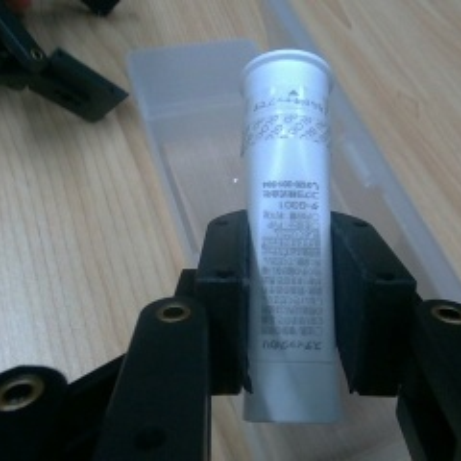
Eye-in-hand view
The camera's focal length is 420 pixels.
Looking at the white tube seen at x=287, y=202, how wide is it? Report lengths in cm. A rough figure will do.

2 cm

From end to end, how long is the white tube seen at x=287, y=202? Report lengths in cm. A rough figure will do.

9 cm

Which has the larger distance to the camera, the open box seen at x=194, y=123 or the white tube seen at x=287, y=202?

The open box

